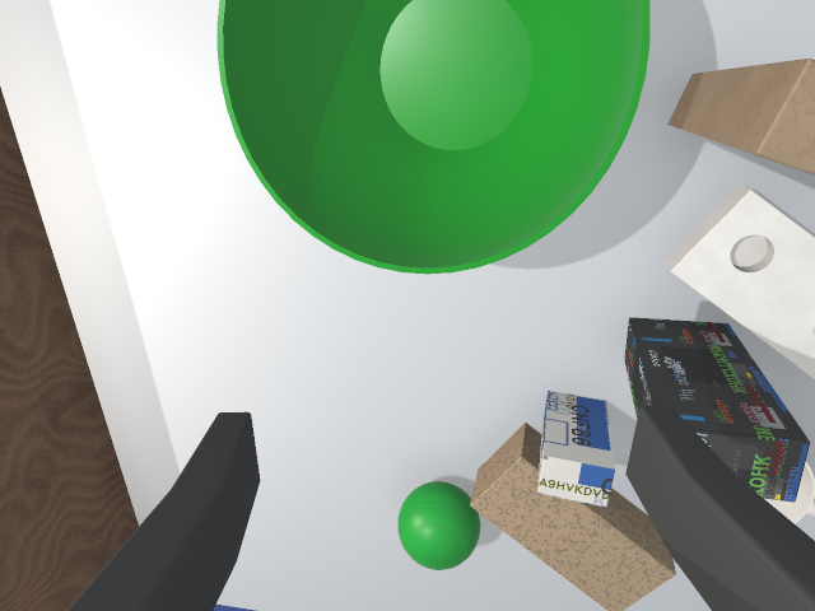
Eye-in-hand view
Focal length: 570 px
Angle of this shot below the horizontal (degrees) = 65
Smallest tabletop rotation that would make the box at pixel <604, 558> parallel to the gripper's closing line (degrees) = 35
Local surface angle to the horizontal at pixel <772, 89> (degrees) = 90
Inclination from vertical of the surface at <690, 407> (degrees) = 0
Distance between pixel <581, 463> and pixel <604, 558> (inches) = 5
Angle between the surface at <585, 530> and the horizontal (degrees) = 0
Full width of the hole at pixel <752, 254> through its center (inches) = 1
